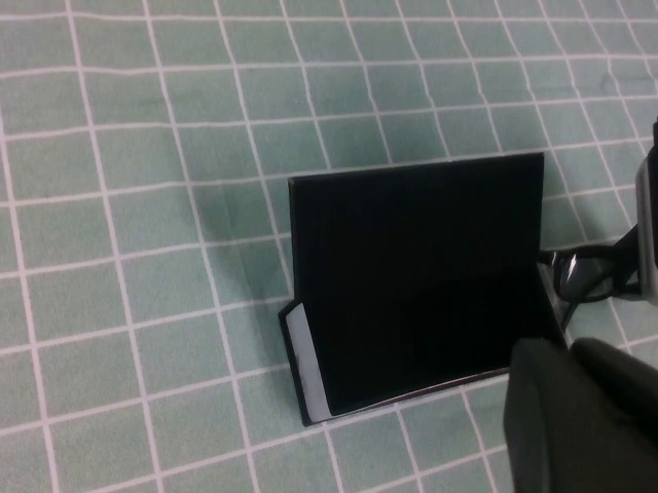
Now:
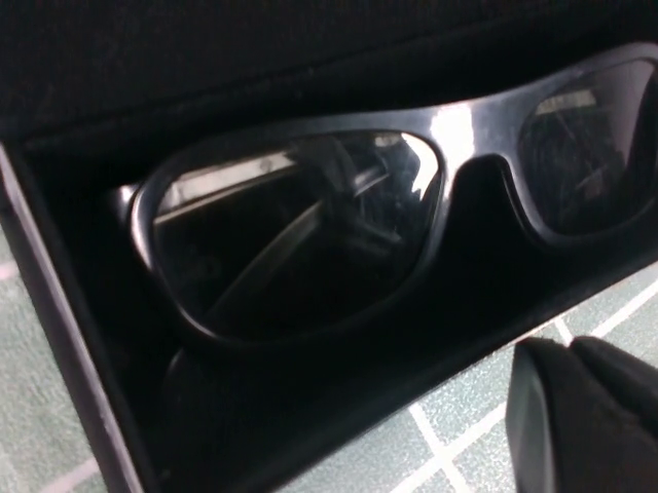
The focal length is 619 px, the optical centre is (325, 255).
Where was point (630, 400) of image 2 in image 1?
on the gripper
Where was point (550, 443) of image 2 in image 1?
on the gripper
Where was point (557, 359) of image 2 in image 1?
on the gripper
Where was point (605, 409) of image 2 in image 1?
on the gripper
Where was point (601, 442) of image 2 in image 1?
on the gripper
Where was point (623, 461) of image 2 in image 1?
on the gripper
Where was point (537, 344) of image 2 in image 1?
on the gripper
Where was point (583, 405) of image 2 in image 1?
on the gripper
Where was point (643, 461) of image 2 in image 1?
on the gripper
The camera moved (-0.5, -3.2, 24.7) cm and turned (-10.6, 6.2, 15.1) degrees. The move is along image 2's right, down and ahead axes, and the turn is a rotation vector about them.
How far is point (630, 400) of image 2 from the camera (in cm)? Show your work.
Same point in image 1: it moves with the camera, so can't triangulate
Depth: about 8.6 cm
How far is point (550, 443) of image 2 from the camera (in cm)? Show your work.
Same point in image 1: it moves with the camera, so can't triangulate
Depth: about 7.4 cm
